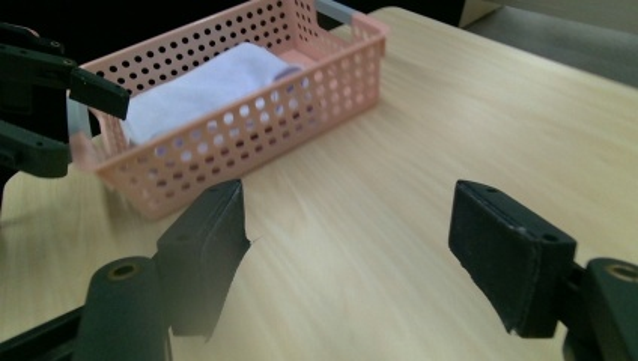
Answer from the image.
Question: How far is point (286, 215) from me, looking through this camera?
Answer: ~28.6 cm.

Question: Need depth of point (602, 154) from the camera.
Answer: ~27.7 cm.

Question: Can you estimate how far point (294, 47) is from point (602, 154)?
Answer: ~39.1 cm.

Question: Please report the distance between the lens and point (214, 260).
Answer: ~7.4 cm.

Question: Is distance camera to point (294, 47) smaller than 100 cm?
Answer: Yes.

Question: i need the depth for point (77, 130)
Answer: ~27.4 cm.

